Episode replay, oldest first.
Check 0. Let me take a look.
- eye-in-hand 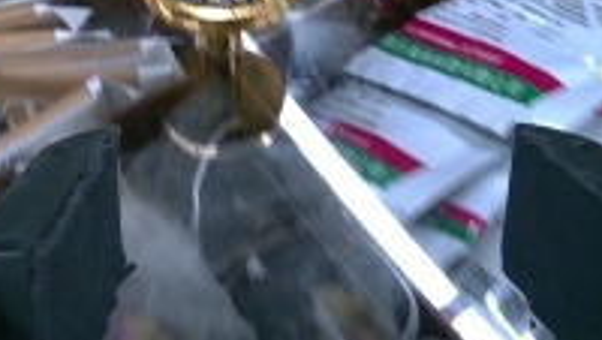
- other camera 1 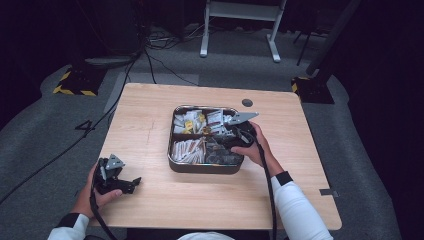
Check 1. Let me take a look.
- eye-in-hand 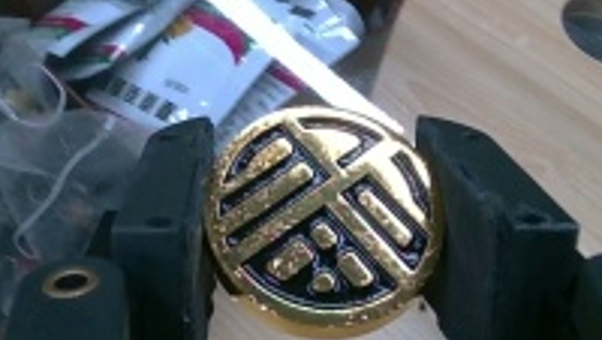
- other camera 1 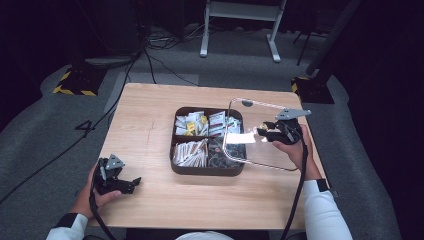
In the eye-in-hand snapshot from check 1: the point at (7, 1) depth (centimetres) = 24.4
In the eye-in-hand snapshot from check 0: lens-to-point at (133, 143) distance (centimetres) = 14.5
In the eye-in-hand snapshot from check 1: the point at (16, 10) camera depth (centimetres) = 25.0
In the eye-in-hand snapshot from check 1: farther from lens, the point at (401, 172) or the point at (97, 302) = point at (401, 172)
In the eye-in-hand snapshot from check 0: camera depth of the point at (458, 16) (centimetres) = 18.6
